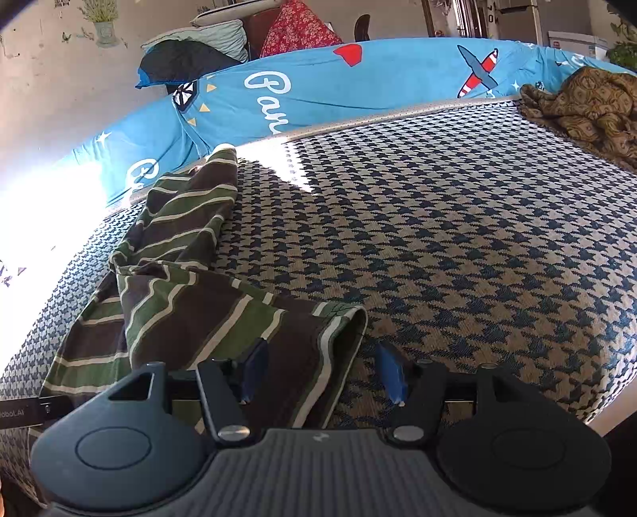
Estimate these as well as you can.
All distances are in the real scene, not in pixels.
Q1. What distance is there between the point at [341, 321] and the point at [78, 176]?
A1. 26.5 inches.

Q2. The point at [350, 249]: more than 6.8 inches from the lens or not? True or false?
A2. True.

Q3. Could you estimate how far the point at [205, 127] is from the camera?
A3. 19.1 inches.

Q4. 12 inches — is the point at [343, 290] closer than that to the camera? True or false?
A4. True.

